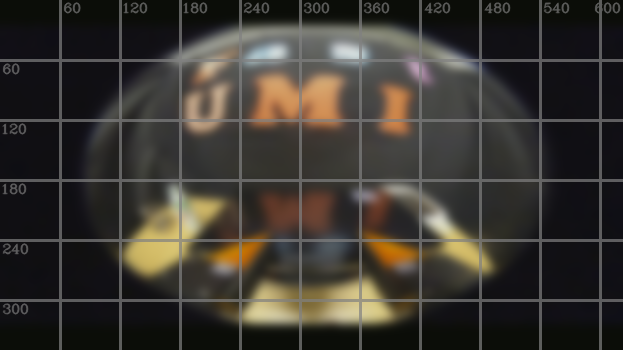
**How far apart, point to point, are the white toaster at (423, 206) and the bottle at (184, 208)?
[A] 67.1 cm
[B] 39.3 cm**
A

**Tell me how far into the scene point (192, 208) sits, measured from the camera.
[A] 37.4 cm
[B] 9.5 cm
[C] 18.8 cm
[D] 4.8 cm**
A

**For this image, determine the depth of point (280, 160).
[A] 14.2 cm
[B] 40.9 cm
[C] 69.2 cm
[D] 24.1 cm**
C

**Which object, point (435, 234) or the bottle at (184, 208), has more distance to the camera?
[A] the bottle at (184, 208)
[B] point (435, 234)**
A

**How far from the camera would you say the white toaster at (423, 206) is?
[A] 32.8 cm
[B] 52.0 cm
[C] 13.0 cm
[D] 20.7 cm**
A

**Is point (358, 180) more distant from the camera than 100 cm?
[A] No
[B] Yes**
A

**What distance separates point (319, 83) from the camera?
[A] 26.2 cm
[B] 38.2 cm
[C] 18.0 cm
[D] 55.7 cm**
D

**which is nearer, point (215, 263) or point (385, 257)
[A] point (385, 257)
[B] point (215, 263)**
B

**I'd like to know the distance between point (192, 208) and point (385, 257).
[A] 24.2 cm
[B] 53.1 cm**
B

